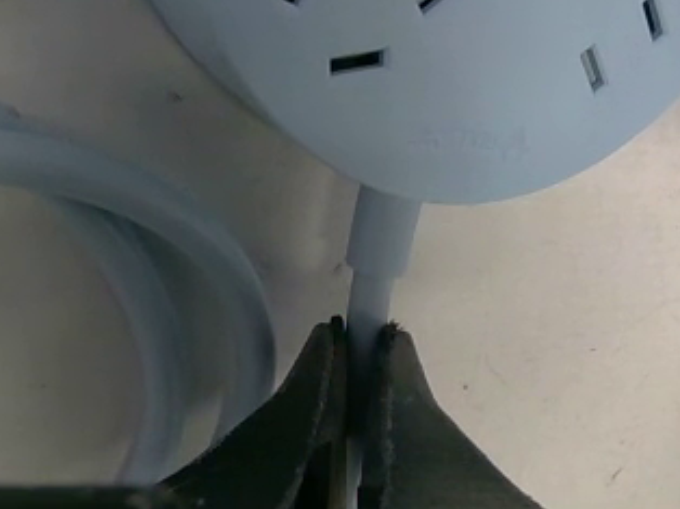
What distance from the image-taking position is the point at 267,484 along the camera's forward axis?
0.082 metres

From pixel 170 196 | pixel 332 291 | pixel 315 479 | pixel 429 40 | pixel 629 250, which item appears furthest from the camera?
pixel 629 250

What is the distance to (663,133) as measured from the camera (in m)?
0.182

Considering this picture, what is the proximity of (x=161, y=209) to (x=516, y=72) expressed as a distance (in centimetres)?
5.5

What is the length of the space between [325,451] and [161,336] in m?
0.058

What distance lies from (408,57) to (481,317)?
0.087m

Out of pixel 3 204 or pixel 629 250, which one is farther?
pixel 629 250

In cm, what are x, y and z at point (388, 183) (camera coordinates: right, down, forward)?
(0.7, -1.0, 11.5)

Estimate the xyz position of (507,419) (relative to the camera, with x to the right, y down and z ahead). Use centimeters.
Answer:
(4.1, 4.0, 20.4)

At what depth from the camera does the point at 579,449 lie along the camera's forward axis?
0.226 meters

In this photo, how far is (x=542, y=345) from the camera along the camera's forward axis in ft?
0.646

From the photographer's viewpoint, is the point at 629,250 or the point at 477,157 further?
the point at 629,250

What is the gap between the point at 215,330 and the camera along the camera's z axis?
0.150 m

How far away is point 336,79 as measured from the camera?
10.4cm

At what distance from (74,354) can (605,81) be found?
0.306 feet

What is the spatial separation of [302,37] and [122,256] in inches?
2.03

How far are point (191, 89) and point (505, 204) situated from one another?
0.233 ft

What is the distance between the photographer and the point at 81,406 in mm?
145

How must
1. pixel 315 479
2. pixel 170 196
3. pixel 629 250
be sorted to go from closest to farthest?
1. pixel 315 479
2. pixel 170 196
3. pixel 629 250

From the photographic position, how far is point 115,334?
14.1 centimetres

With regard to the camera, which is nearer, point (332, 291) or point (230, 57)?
point (230, 57)

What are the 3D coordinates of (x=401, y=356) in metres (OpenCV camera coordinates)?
(0.009, 0.015, 0.127)

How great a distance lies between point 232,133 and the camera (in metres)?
0.134
